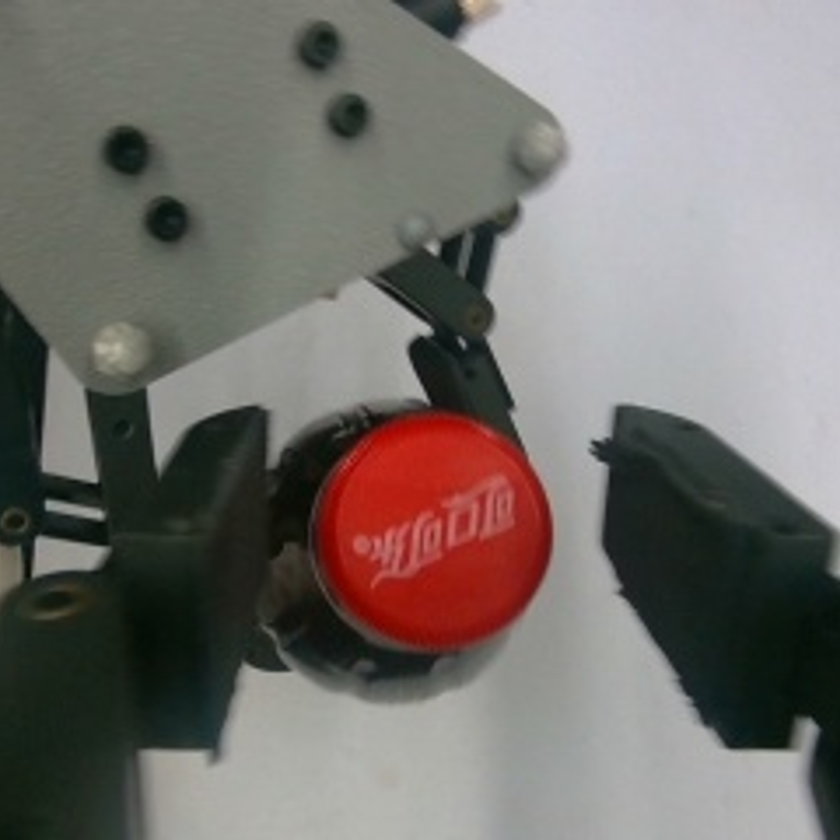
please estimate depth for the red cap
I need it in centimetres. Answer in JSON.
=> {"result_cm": 10.5}
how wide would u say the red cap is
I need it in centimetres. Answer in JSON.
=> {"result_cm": 3.3}
